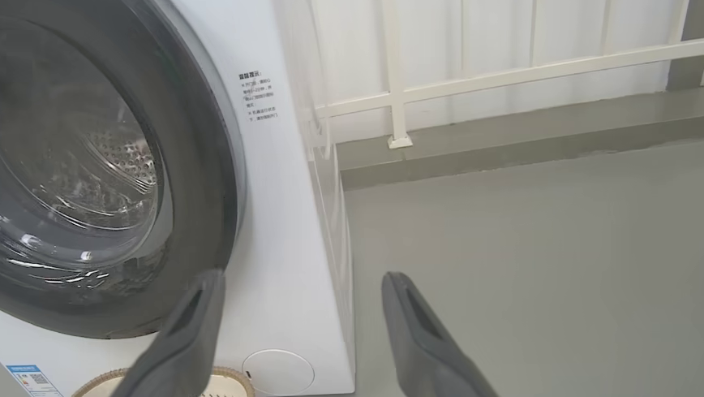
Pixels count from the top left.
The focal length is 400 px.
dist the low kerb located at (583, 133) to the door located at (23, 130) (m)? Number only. 1.307
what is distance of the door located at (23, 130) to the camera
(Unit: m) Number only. 0.442
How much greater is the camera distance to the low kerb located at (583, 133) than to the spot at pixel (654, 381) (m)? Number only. 0.654
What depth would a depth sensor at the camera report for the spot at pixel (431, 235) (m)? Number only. 1.007
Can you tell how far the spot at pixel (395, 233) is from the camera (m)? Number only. 1.037
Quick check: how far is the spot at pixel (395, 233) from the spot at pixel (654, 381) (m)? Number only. 0.578
